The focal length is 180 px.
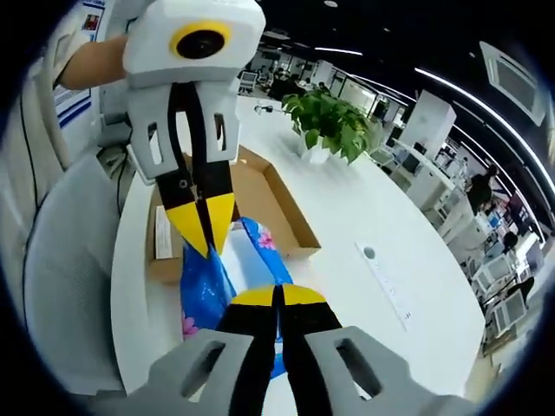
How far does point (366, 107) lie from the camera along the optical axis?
4.938 meters

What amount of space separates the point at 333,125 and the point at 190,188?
0.589 metres

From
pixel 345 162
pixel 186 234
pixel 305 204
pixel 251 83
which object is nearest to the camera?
pixel 186 234

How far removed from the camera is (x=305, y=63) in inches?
199.89

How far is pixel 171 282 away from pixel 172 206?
24.1 cm

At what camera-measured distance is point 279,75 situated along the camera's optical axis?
16.599 ft

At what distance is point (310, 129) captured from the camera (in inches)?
24.01

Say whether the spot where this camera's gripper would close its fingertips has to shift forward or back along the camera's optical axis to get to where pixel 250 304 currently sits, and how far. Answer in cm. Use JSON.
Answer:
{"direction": "back", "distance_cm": 4.7}

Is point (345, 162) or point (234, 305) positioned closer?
point (234, 305)

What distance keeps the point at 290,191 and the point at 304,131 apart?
0.266 metres

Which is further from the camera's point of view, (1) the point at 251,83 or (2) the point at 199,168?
(1) the point at 251,83

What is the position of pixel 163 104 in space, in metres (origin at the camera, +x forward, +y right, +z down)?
(0.080, -0.068, -0.059)

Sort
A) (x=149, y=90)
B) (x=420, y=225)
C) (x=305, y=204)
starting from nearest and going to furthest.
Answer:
(x=149, y=90) → (x=305, y=204) → (x=420, y=225)

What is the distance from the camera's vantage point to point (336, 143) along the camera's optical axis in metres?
0.599

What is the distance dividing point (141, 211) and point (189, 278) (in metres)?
0.335

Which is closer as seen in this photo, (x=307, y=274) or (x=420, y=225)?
(x=307, y=274)

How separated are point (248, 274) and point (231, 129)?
10.4 centimetres

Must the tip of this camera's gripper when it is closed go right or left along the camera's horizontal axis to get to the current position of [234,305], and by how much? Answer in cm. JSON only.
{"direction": "left", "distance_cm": 3.3}

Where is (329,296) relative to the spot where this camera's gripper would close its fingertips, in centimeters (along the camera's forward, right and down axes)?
(19.4, 9.0, 12.8)

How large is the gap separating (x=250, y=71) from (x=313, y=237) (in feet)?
17.801

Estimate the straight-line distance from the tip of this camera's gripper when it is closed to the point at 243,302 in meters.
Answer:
0.053

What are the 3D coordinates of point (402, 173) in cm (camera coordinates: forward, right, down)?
(353.3, 292.4, -73.3)

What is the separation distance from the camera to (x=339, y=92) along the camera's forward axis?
5302mm

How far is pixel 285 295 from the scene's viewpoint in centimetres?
9.2

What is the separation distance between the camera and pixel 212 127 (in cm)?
10.6

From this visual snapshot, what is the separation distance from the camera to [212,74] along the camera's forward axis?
0.273 ft

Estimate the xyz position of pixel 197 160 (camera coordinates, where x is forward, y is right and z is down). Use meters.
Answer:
(0.111, -0.054, -0.030)
